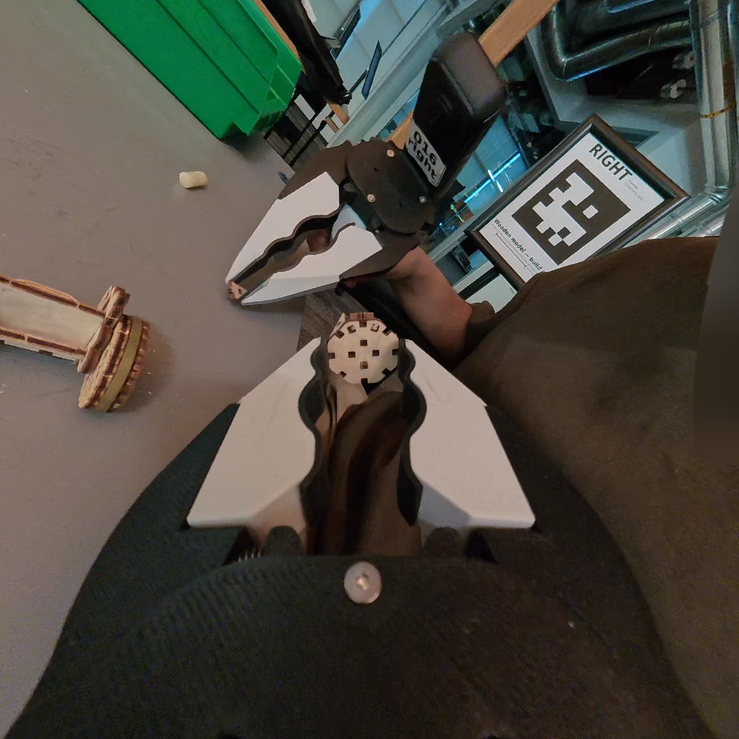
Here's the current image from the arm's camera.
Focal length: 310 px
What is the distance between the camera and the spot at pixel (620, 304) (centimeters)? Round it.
Its depth is about 25 cm.
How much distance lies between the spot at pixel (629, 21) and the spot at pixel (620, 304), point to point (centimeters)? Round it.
Roughly 364 cm in a straight line.
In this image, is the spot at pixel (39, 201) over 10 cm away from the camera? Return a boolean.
True
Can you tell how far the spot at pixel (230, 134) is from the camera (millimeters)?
The camera is 347 mm from the spot at pixel (230, 134).
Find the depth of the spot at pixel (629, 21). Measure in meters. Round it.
About 2.28 m.
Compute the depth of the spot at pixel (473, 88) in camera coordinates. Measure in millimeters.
Looks like 156 mm.
